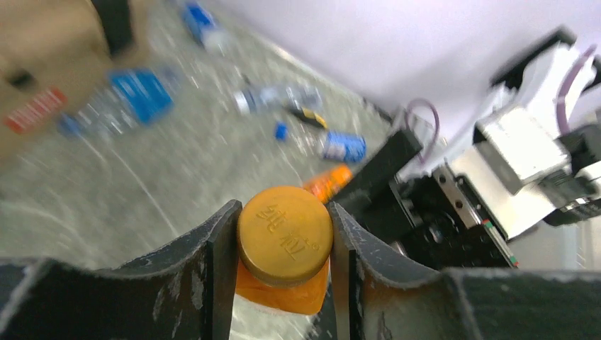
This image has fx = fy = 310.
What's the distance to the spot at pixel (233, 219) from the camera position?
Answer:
12.2 cm
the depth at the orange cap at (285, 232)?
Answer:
12.2 cm
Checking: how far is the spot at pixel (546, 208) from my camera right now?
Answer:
19.1 cm
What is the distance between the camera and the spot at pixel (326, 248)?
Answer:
12.1 cm
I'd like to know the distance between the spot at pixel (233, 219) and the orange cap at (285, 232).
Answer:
2.1 cm
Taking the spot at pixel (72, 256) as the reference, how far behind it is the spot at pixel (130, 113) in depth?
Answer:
8.7 cm
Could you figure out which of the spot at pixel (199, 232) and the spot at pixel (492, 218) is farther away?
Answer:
the spot at pixel (492, 218)
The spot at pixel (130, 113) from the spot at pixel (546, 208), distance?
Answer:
54.1 cm
